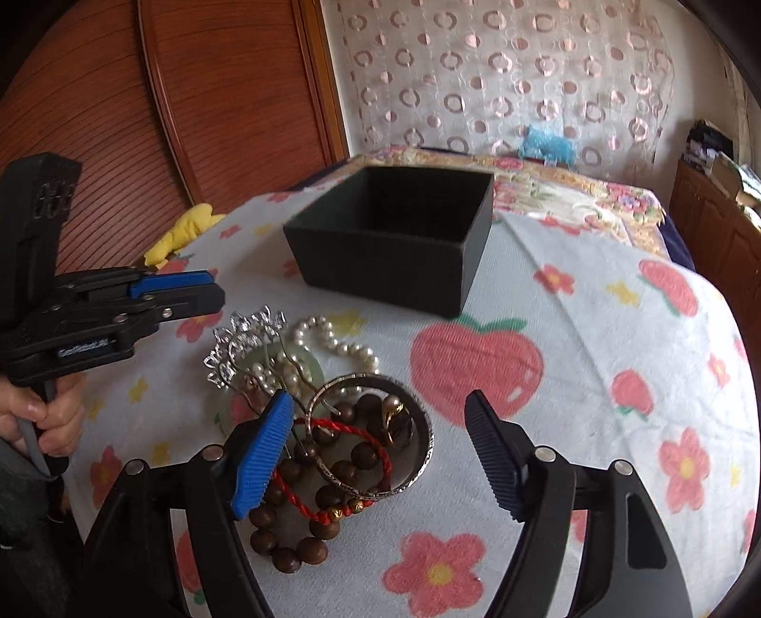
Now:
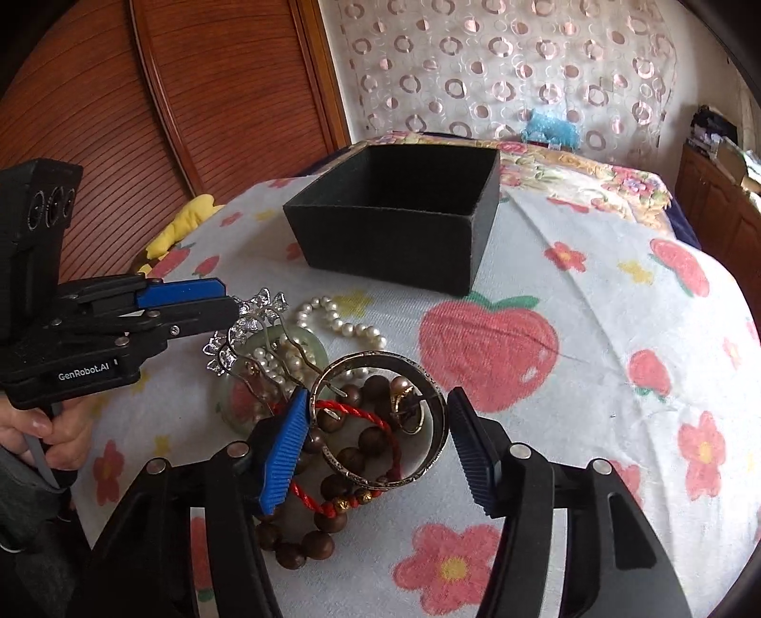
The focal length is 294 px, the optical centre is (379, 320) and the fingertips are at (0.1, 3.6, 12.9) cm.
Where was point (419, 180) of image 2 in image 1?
[414, 202]
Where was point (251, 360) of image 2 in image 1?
[250, 375]
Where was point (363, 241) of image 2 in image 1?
[358, 264]
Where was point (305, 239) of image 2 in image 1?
[302, 257]
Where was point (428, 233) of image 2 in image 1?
[420, 259]
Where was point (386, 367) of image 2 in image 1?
[378, 386]
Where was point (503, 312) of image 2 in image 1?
[492, 334]
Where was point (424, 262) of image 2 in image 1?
[416, 286]
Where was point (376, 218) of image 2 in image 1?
[372, 242]
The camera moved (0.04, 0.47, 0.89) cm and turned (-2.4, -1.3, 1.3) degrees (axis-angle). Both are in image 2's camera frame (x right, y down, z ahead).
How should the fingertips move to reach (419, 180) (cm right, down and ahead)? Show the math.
Same point in image 1: (414, 202)
Lens distortion: small
Corrected for the turn = (414, 202) rotated by (2.4, 1.3, -1.3) degrees = (419, 186)
Parallax in y = 186 - 180 = 6 px, too small to triangulate
Depth by eye ~ 25.0 cm
Right of the camera ~ 3.8 cm
Down from the camera ~ -13.1 cm
Offset = (right, down, depth) - fingertips = (3.8, -13.1, 25.0) - (0.1, 3.6, 12.9) = (3.7, -16.7, 12.1) cm
Between the fingers? no
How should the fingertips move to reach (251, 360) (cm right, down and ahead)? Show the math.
Same point in image 1: (250, 375)
Lens distortion: small
Corrected for the turn = (250, 375) rotated by (2.4, 1.3, -1.3) degrees = (260, 365)
Parallax in x = 260 - 251 = 9 px, too small to triangulate
Depth by eye ~ 15.8 cm
Right of the camera ~ -7.4 cm
Down from the camera ~ 2.3 cm
Offset = (right, down, depth) - fingertips = (-7.4, 2.3, 15.8) - (0.1, 3.6, 12.9) = (-7.5, -1.3, 2.9) cm
Between the fingers? no
